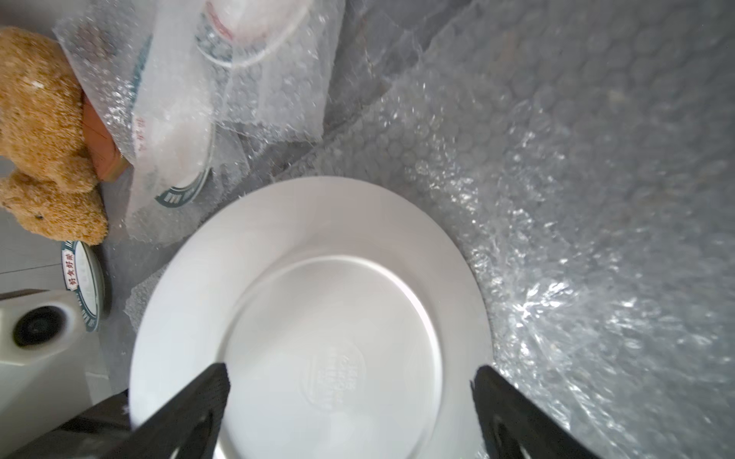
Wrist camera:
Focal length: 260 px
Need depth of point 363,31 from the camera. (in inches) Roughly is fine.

7

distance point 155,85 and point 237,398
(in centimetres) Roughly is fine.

25

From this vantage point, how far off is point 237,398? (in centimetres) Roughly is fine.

14

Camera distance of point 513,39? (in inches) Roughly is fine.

6

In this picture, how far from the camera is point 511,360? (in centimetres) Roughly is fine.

16

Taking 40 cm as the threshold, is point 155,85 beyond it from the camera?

No.

